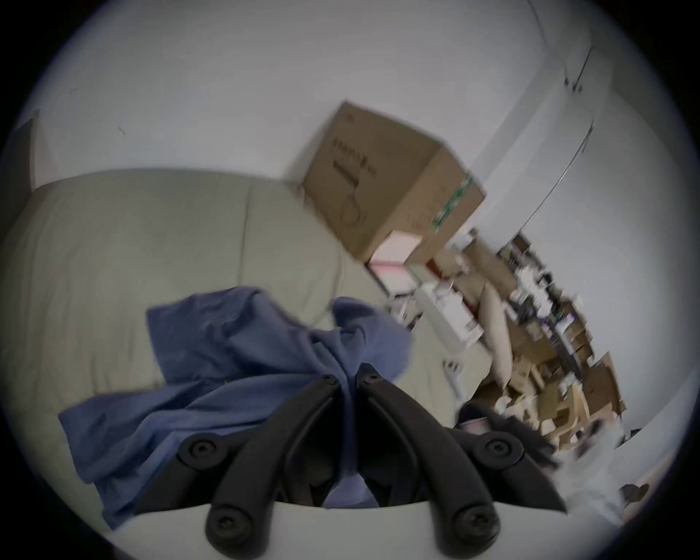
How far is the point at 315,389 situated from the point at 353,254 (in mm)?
653

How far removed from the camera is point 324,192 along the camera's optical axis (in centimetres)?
83.1

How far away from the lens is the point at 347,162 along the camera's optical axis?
0.722 metres

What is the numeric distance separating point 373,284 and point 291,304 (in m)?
0.309

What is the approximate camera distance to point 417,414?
0.063 meters

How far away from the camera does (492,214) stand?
6.969 feet

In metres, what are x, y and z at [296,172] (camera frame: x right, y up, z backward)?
(-0.274, 0.551, -0.937)

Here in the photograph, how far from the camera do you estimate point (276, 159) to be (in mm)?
827

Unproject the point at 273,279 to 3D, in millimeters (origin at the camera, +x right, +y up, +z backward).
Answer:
(-185, 5, -476)

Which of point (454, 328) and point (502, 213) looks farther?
point (502, 213)

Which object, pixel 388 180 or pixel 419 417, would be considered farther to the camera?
pixel 388 180

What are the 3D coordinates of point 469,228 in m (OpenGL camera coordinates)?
(1.413, 0.627, -2.165)

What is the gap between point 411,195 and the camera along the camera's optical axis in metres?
0.573

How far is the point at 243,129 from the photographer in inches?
24.87

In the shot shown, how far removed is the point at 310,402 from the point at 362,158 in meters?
0.772

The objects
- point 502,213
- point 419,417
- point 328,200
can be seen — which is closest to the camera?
point 419,417

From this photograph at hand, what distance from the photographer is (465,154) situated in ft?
4.293

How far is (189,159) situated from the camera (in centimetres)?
58.8

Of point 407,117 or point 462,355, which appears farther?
point 407,117

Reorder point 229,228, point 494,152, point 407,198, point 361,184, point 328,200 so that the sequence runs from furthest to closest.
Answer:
point 494,152 > point 328,200 > point 361,184 > point 407,198 > point 229,228

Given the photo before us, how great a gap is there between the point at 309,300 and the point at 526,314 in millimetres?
1491

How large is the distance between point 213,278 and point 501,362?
3.637 feet

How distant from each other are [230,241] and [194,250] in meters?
0.106
